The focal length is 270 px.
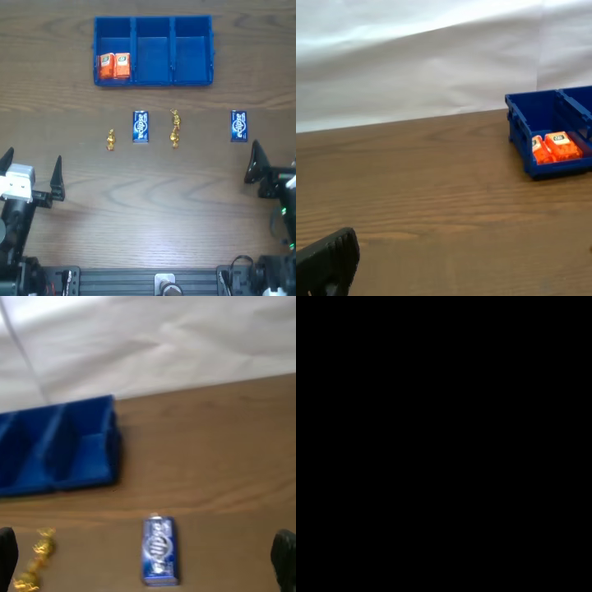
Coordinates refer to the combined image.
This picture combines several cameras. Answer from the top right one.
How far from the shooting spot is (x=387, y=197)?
0.406m

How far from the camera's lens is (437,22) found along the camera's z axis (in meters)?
0.530

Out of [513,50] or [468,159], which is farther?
[513,50]

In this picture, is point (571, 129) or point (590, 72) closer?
point (571, 129)

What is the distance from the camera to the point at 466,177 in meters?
0.415

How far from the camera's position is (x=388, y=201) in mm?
397

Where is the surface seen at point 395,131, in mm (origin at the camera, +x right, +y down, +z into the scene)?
(-100, -34, 592)

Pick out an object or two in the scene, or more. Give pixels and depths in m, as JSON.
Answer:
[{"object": "white cloth", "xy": [388, 57], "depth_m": 0.568}]

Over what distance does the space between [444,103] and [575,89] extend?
28.2cm

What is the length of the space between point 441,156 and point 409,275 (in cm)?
23.0

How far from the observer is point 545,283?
0.249 meters

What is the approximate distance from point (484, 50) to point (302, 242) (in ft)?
1.493

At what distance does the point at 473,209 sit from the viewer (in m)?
0.354

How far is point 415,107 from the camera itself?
62.1 centimetres

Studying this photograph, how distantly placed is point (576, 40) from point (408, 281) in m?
0.546

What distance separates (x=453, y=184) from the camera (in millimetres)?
408

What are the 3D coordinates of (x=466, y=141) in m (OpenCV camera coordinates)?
(0.045, -0.012, 0.515)

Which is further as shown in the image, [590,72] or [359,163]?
[590,72]
